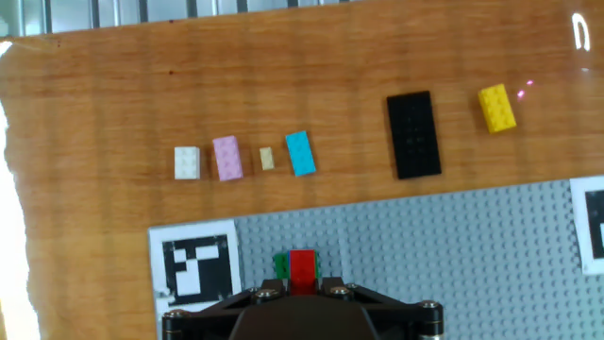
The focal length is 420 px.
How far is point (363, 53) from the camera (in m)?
0.331
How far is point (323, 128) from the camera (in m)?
0.329
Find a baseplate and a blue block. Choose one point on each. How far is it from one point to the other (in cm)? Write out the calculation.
Baseplate: pixel (470, 249), depth ≈ 31.6 cm
Blue block: pixel (298, 145), depth ≈ 32.4 cm
Difference in the image plane ≈ 14.9 cm
Depth difference = 32.4 − 31.6 = 0.8 cm
Distance = √(difference in the image plane² + depth difference²) = √(14.9² + 0.8²) = 14.9 cm
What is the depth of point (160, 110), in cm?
33.5
